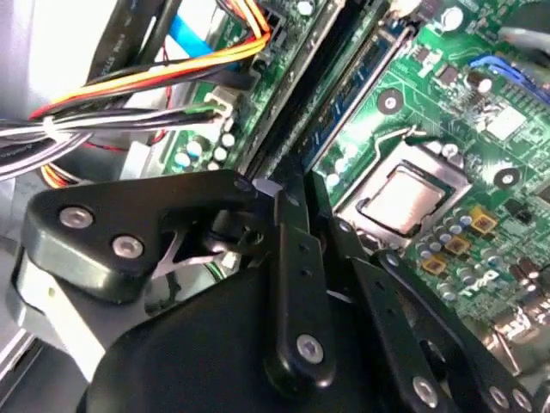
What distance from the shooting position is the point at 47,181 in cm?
16.2

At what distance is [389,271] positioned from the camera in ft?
0.377

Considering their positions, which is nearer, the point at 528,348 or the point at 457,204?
the point at 457,204

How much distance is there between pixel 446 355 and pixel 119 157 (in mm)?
188

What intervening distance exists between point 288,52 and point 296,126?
0.034 m

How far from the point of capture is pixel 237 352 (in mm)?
65

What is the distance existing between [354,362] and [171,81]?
0.099 meters

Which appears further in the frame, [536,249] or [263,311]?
[536,249]

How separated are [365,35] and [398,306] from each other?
0.352ft

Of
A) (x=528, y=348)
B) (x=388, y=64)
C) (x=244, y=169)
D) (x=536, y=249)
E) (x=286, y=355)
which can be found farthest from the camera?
(x=528, y=348)

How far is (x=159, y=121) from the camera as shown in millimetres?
125

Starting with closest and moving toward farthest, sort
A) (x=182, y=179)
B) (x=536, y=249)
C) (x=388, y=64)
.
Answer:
1. (x=182, y=179)
2. (x=388, y=64)
3. (x=536, y=249)

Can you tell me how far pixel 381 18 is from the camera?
0.436 ft

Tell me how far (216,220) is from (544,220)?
0.597 feet

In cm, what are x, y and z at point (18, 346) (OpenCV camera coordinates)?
(-12.4, 6.9, 16.3)

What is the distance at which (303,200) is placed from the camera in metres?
0.132

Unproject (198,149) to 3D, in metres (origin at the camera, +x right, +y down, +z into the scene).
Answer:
(-0.038, -0.027, 0.170)

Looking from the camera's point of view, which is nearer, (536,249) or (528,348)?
(536,249)

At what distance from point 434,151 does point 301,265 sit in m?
0.113

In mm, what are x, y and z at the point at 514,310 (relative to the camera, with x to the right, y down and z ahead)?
(159, 70, 222)

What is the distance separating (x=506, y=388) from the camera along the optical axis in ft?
0.278

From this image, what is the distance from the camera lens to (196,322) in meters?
0.067

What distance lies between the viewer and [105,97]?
0.114m
